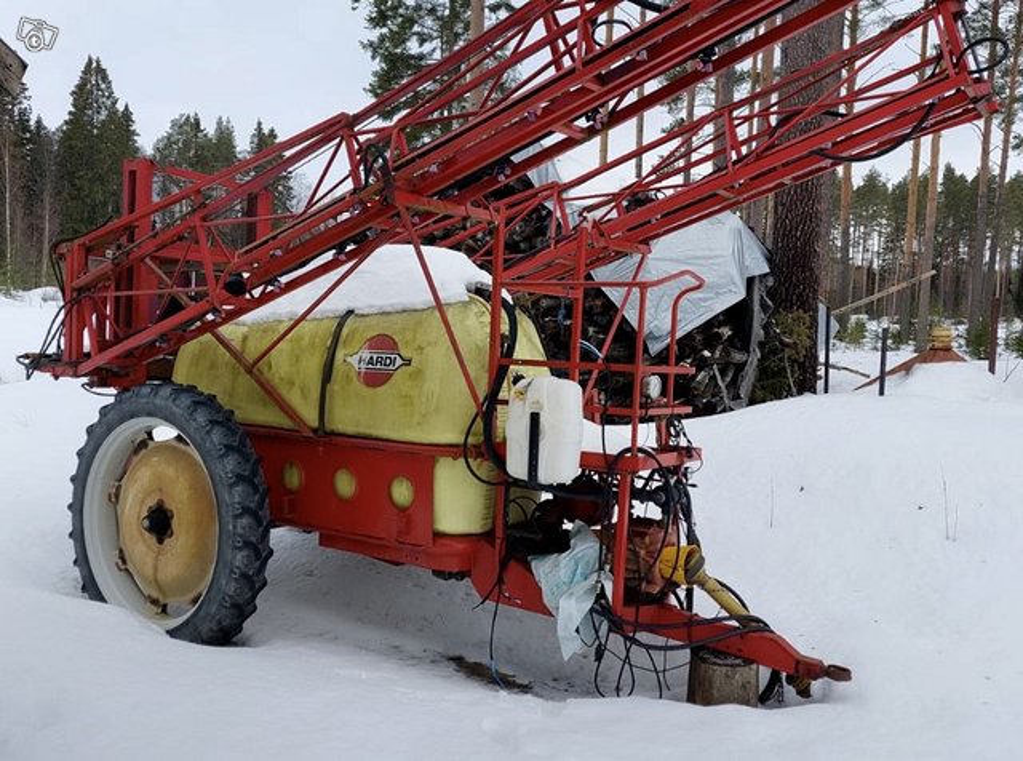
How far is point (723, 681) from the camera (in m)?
3.42
